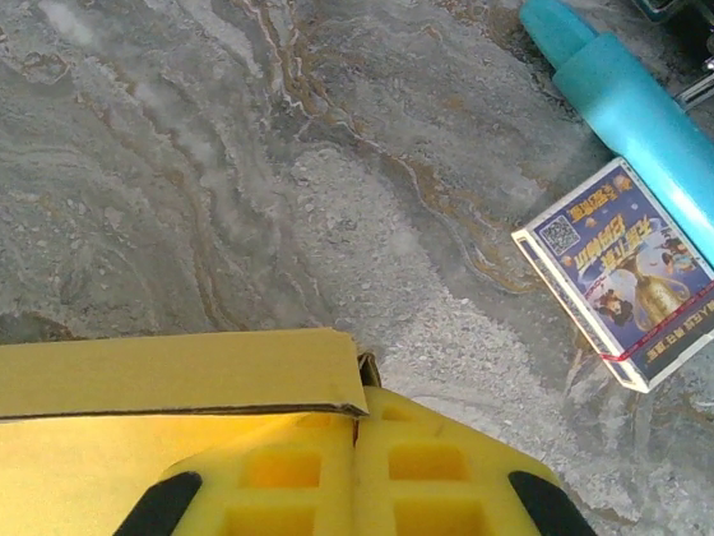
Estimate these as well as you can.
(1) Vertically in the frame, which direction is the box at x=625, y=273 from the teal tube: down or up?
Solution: Down
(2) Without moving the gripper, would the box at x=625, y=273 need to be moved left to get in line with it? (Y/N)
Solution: Y
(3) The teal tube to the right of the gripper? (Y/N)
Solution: Y
